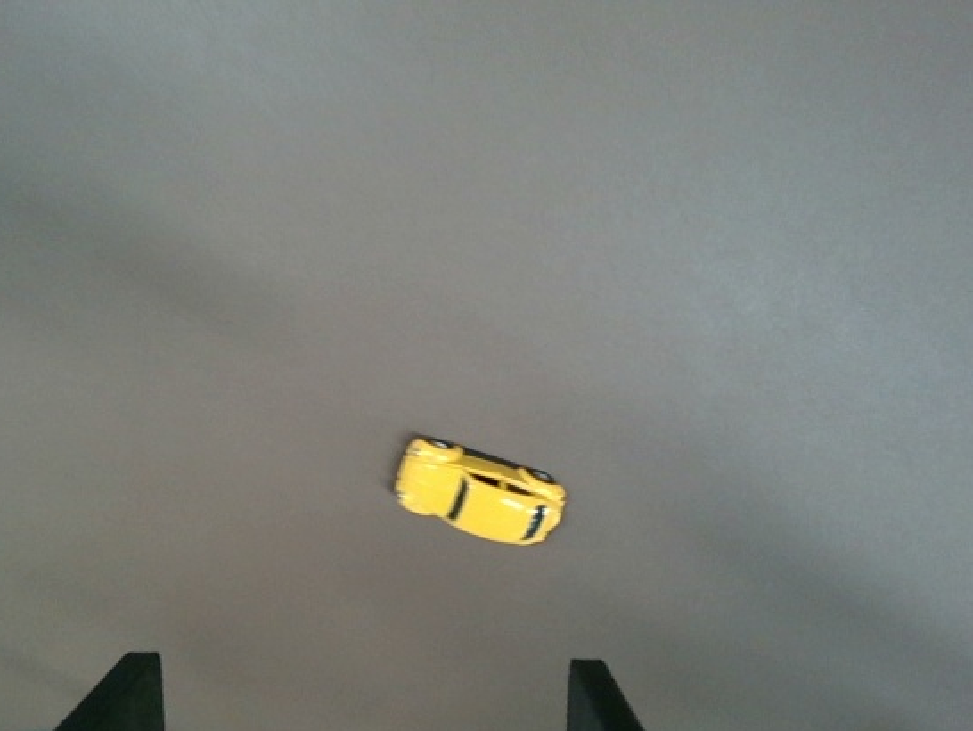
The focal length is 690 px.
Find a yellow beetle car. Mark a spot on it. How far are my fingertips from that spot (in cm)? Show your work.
Where the fingertips would meet: pixel (366, 696), depth ~ 16.4 cm
Yellow beetle car: pixel (501, 500), depth ~ 41.7 cm
Ahead = object depth - fingertip depth = 41.7 - 16.4 = 25.3 cm
Right of the fingertips ~ 6.5 cm
Down from the fingertips ~ -2.3 cm
Total distance = sqrt(ahead**2 + right**2 + down**2) = sqrt(25.3**2 + 6.5**2 + (-2.3)**2) = 26.2 cm
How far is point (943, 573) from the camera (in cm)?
46.1
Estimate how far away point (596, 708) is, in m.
0.13
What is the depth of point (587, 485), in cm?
45.0
